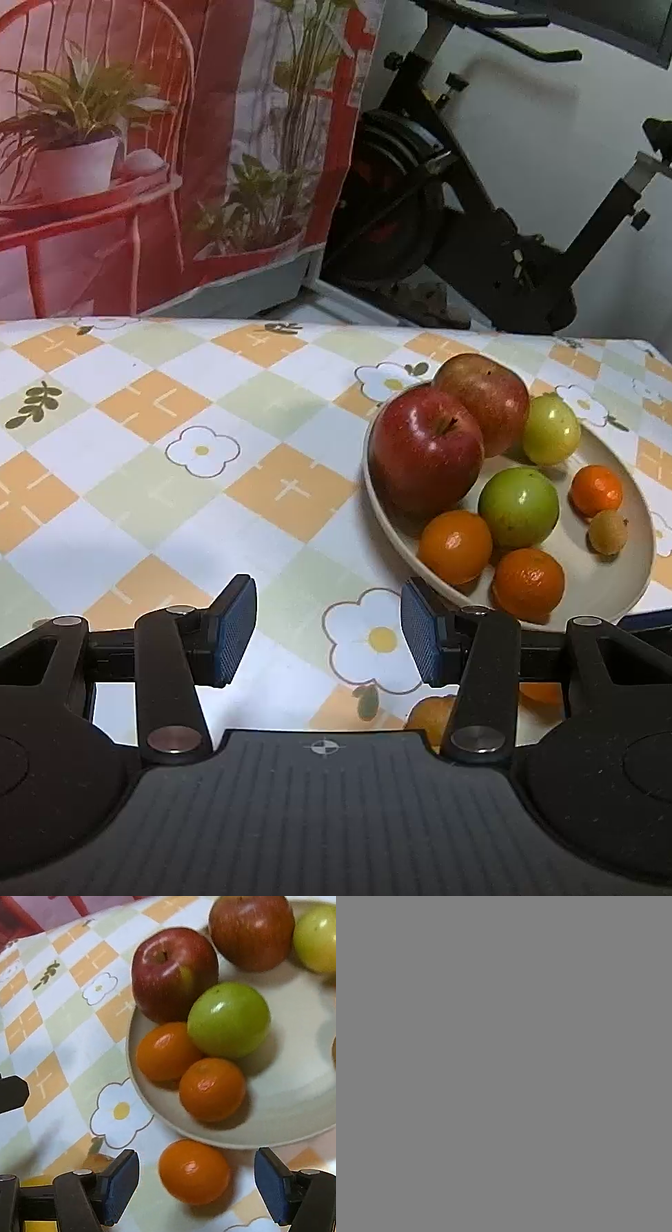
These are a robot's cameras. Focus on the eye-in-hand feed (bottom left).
Side to side, the width of the loose orange located at (x=194, y=1171) is about 4.1 cm.
In the depth comparison of the beige plate located at (x=308, y=1088) and the yellow fruit located at (x=38, y=1230), the closer one is the yellow fruit.
The range from the camera to the loose orange located at (x=194, y=1171) is 17.5 cm.
